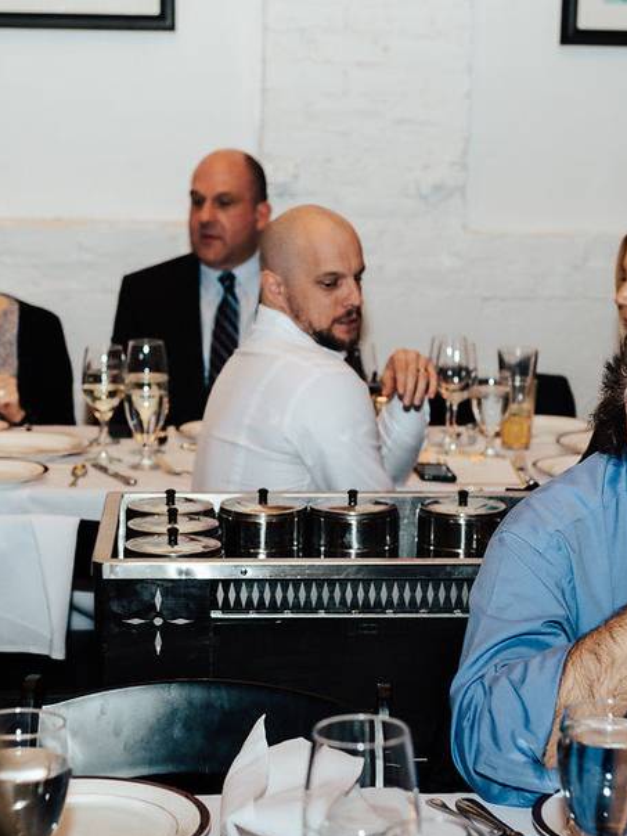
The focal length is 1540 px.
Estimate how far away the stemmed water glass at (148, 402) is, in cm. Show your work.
Endpoints: (146, 338), (146, 467)
Physical size: about 31.9 cm
Apparent size = 467 - 338 = 129 px
Depth = focal length * physical size / apparent size = 1540 * 31.9 / 129 = 380.8 cm
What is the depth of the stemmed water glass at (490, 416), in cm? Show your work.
Endpoints: (490, 376), (490, 456)
Physical size: about 20.9 cm
Apparent size = 456 - 376 = 80 px
Depth = focal length * physical size / apparent size = 1540 * 20.9 / 80 = 402.3 cm
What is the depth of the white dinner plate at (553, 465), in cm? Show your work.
Endpoints: (533, 467), (580, 458)
Physical size: about 11.8 cm
Apparent size = sqrt((580 - 533)^2 + (467 - 458)^2) = 48 px
Depth = focal length * physical size / apparent size = 1540 * 11.8 / 48 = 378.6 cm
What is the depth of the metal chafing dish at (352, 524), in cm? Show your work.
Endpoints: (307, 522), (399, 522)
Physical size: about 16.3 cm
Apparent size = 399 - 307 = 92 px
Depth = focal length * physical size / apparent size = 1540 * 16.3 / 92 = 272.8 cm
